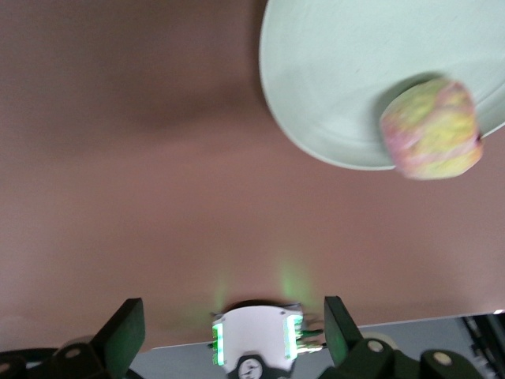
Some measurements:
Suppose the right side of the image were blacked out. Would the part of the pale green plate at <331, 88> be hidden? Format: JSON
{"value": "yes"}
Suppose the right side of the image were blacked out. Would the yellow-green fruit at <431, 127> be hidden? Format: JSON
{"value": "yes"}
